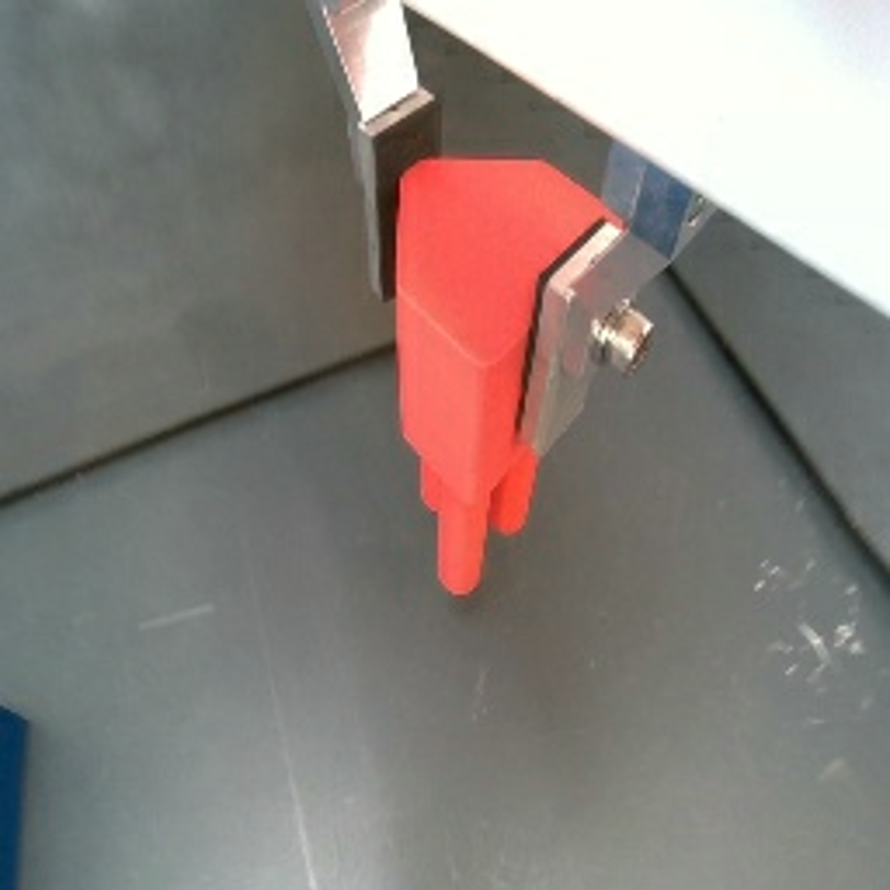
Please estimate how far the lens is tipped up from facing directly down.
35°
